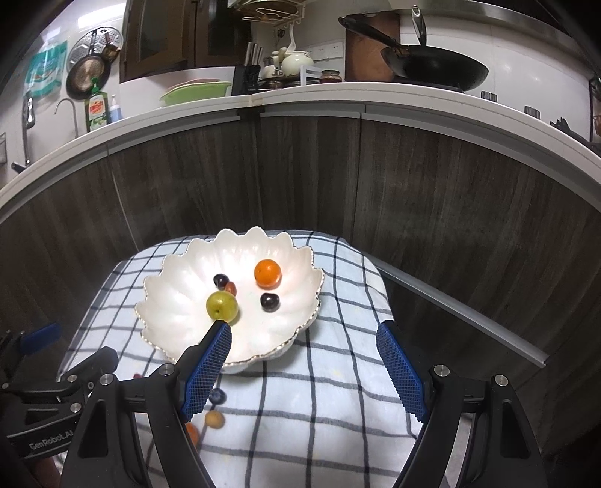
Operator: I want to know how far the surface at (370, 72) is from the camera.
Robot: 723 mm
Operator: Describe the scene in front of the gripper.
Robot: A white scalloped dish holding a few small round fruit-like items sits on a checked cloth, with a few more small items lying on the cloth. Behind it are dark wood-grain kitchen cabinets under a pale countertop. A black pan, a green basin and bottles are among the things on the counter.
Operator: Identify the one closer to the camera: the bowl at (169, 312) or the surface at (262, 95).
Robot: the bowl at (169, 312)
Operator: The surface at (257, 166) — depth?
Robot: 708 mm
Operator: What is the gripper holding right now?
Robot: Nothing; its jaws are open and empty.
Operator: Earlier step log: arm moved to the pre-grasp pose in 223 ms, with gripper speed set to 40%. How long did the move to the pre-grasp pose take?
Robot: 223 ms
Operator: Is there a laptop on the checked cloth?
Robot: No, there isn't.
